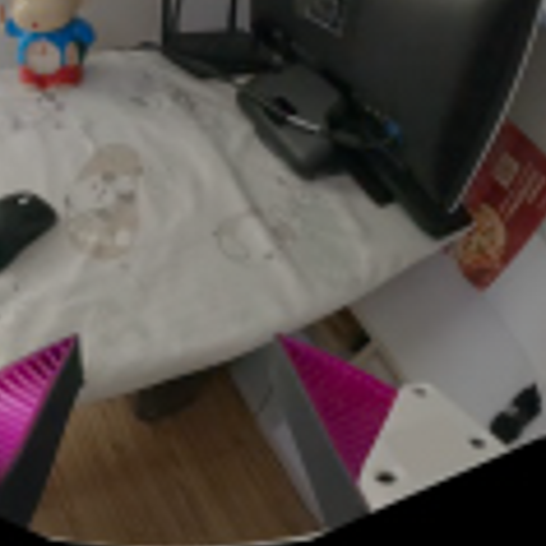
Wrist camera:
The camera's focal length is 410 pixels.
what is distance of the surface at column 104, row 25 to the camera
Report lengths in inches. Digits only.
30.7
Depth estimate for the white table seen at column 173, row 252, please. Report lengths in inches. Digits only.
17.2
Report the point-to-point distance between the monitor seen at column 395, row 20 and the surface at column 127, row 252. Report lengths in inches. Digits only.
15.9
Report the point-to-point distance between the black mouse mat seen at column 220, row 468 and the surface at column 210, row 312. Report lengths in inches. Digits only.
No black mouse mat in view
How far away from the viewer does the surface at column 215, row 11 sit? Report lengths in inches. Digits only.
35.1
